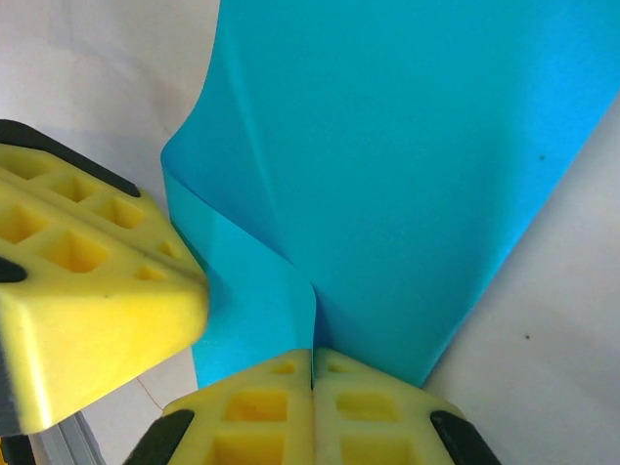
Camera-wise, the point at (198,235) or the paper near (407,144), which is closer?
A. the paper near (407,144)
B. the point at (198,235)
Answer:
A.
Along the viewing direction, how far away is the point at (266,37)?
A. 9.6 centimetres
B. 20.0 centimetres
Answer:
A.
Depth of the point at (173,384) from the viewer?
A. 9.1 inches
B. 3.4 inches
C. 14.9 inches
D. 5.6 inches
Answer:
D.
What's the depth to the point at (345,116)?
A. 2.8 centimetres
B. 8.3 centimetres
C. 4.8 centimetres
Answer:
B.
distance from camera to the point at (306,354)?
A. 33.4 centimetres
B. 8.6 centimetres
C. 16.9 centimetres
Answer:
B.
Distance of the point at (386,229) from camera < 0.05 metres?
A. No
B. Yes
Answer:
A.
